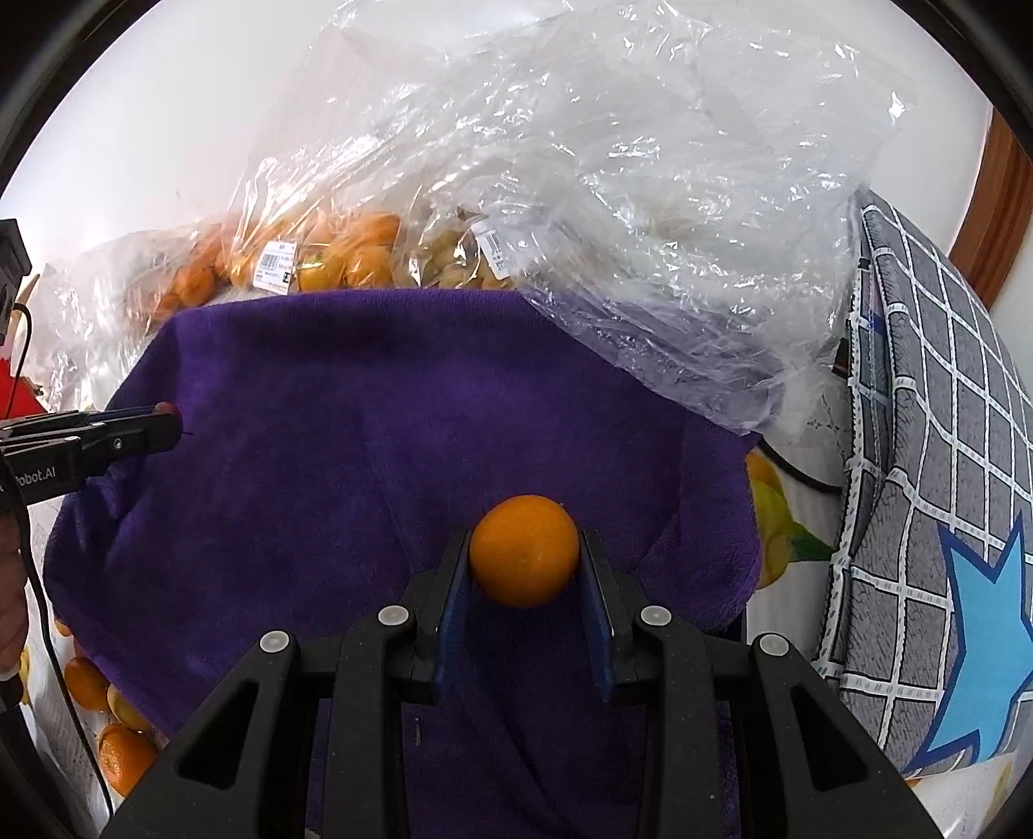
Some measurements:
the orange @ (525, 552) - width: 3 centimetres.
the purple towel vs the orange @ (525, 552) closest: The orange.
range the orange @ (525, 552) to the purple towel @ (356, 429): 11 centimetres.
